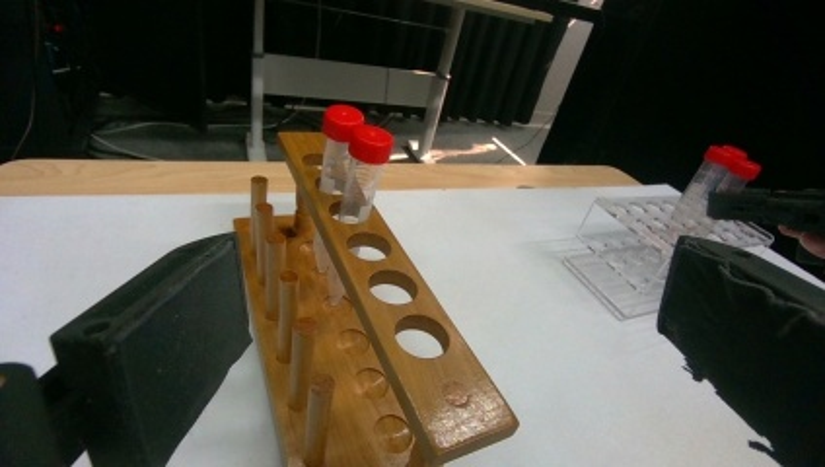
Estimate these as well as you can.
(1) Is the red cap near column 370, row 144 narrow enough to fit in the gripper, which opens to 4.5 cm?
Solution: Yes.
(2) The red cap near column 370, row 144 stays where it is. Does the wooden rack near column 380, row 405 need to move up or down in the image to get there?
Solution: Up.
